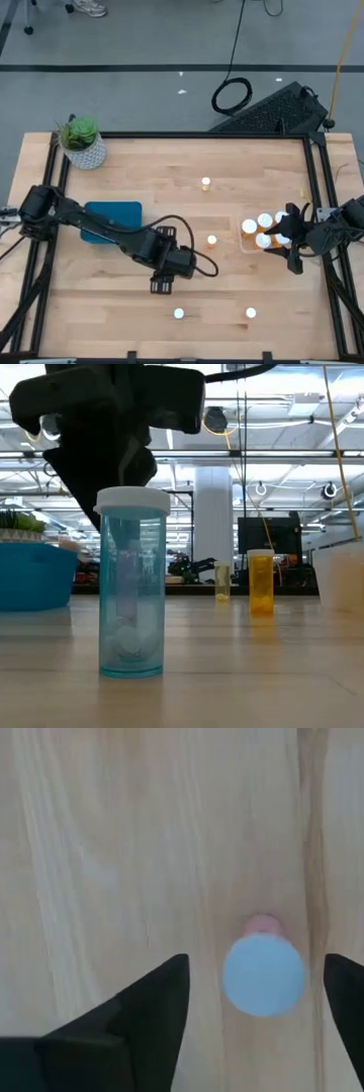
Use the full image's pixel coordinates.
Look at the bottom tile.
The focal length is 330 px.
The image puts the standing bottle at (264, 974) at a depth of 10 cm.
